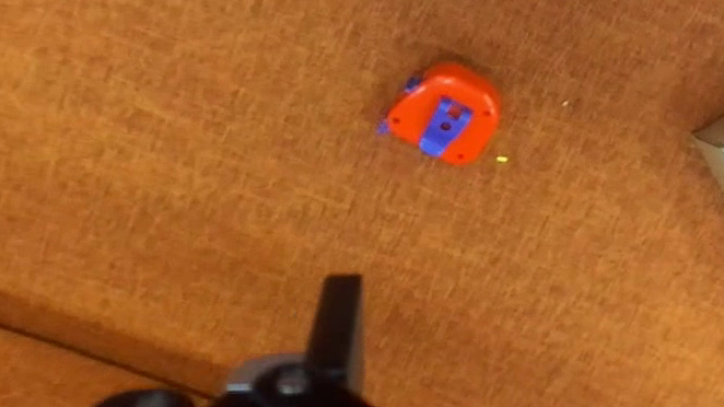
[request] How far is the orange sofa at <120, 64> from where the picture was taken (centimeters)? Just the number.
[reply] 50.4
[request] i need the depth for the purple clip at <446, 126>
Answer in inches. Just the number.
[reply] 18.1
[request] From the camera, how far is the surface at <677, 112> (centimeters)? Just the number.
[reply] 48.0
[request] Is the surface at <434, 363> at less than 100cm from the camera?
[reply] Yes
